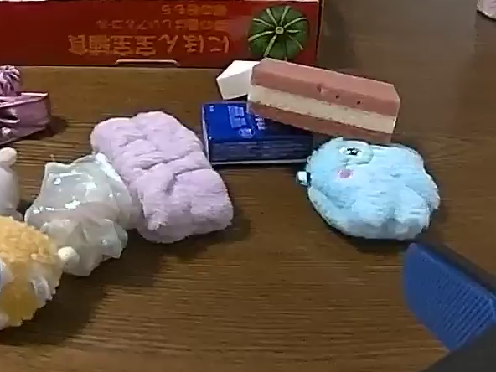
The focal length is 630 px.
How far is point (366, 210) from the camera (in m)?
0.352
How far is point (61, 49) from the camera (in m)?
0.602
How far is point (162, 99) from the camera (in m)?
0.547
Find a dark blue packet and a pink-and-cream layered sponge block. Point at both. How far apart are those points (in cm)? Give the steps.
Dark blue packet: at (245, 136), depth ≈ 43.9 cm
Pink-and-cream layered sponge block: at (324, 99), depth ≈ 40.4 cm
Offset across the image ≈ 5.7 cm
Depth offset = 43.9 - 40.4 = 3.5 cm
Straight-line distance = √(offset across the image² + depth offset²) = √(5.7² + 3.5²) = 6.7 cm
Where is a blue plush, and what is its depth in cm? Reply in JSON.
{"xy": [370, 187], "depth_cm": 36.3}
